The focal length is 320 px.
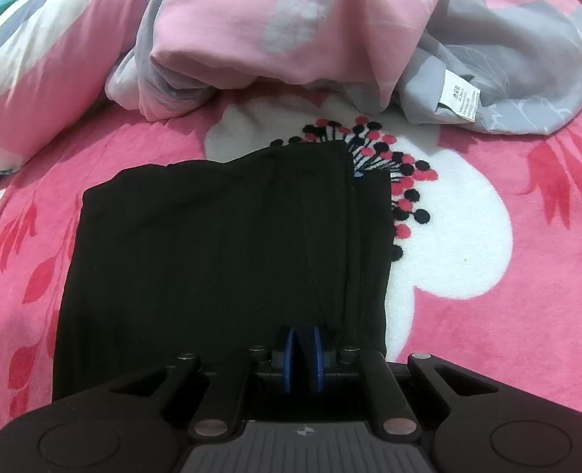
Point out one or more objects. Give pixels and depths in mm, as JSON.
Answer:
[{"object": "white label", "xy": [460, 98], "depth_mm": 187}]

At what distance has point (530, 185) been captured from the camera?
184 millimetres

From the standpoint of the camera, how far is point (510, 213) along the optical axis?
7.02 inches

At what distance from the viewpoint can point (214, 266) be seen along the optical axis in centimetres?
18.3

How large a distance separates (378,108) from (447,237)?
0.111m

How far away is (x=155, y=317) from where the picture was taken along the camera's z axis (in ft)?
0.583

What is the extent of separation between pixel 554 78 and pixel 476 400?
29.0 cm

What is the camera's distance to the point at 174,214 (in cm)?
21.0

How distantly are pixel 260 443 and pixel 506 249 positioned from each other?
0.188 m

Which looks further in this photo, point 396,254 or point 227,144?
point 227,144

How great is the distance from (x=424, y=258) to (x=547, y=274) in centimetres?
8.5

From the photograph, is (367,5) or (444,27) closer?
(367,5)

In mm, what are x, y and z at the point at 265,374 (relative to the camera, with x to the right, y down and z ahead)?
(-7, 38, 83)

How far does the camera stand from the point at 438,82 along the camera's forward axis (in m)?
0.188

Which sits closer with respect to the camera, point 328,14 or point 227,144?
point 328,14

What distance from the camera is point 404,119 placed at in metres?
0.231

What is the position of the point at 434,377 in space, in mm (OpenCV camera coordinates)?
(36, 35, 69)

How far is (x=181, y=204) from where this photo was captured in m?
0.213
